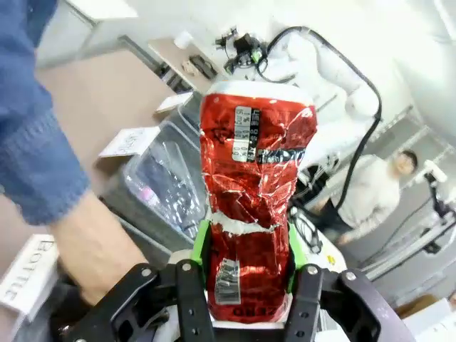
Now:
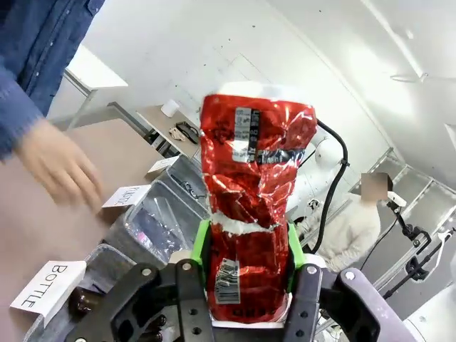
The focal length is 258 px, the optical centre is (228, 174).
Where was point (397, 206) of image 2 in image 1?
[434, 180]
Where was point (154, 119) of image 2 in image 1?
[166, 52]
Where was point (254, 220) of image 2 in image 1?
moved
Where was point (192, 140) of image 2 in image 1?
[205, 75]
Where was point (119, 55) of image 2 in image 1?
out of view
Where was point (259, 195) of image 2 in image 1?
moved
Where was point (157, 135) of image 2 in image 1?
[168, 68]
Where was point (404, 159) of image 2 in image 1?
[423, 120]
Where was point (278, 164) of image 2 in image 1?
moved
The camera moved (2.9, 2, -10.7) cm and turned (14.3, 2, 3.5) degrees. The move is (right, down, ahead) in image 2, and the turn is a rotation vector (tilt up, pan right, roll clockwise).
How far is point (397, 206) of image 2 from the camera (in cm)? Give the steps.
Match in image 1: (434, 180)
Lens distortion: too large to triangulate
Depth by eye: about 62.5 cm
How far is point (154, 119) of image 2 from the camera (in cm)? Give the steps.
Match in image 1: (166, 52)
Lens distortion: too large to triangulate
Depth by eye: about 208.4 cm
